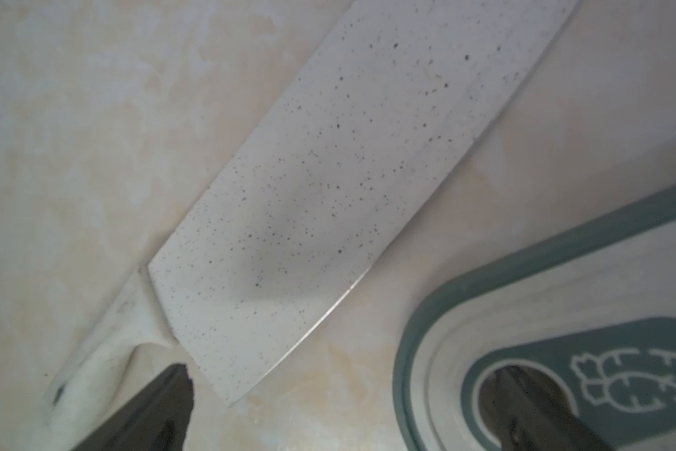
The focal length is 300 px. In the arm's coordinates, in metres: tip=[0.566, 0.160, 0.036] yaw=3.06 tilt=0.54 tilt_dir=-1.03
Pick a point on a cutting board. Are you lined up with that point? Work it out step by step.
Cutting board: pixel (621, 264)
Going straight down, the gripper lands at: (368, 327)
Error right in the picture ≈ 0.078 m
Error up in the picture ≈ 0.030 m
Picture right, in the arm's axes = (cos(yaw), sin(yaw)) = (cos(3.06), sin(3.06)) = (-0.997, 0.082)
Picture up, in the arm's axes = (-sin(yaw), cos(yaw)) = (-0.082, -0.997)
Move = error right × picture right + error up × picture up = 0.078 × (-0.997, 0.082) + 0.030 × (-0.082, -0.997) = (-0.080, -0.024) m
New position = tip + move = (0.566, 0.160) + (-0.080, -0.024) = (0.486, 0.136) m
Length of the move = √((-0.080)² + (-0.024)²) = 0.084 m
Lined up (within 0.02 m)? 0.084 ≥ 0.02, so no
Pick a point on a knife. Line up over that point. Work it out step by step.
Knife: pixel (363, 142)
Going straight down, the gripper lands at: (368, 327)
Error right in the picture ≈ -0.002 m
Error up in the picture ≈ 0.066 m
Picture right, in the arm's axes = (cos(yaw), sin(yaw)) = (cos(3.06), sin(3.06)) = (-0.997, 0.082)
Picture up, in the arm's axes = (-sin(yaw), cos(yaw)) = (-0.082, -0.997)
Move = error right × picture right + error up × picture up = -0.002 × (-0.997, 0.082) + 0.066 × (-0.082, -0.997) = (-0.003, -0.066) m
New position = tip + move = (0.566, 0.160) + (-0.003, -0.066) = (0.563, 0.094) m
Length of the move = √((-0.003)² + (-0.066)²) = 0.066 m
Lined up before the move (within 0.02 m)? 0.066 ≥ 0.02, so no
